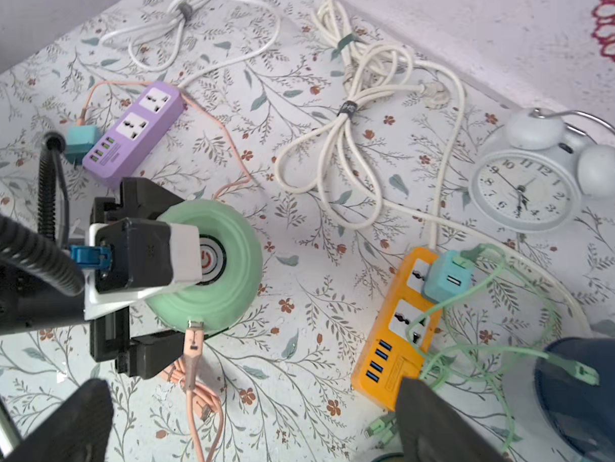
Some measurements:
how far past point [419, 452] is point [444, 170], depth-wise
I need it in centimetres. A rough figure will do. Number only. 39
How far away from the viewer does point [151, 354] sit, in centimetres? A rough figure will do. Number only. 22
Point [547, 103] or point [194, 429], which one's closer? point [194, 429]
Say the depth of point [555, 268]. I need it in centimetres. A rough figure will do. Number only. 46
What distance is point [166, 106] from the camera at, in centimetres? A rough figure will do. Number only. 44
